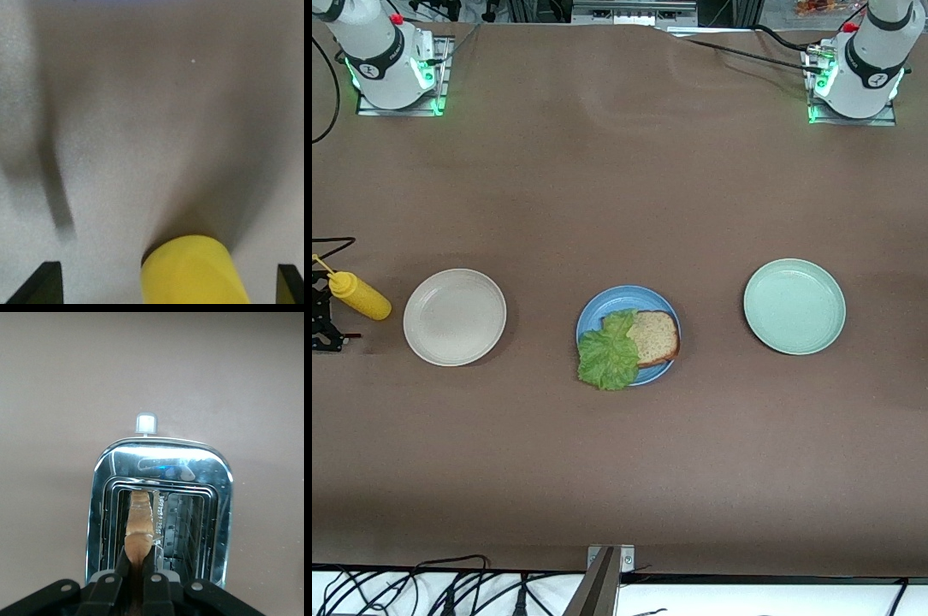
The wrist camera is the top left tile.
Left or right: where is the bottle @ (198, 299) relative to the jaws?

right

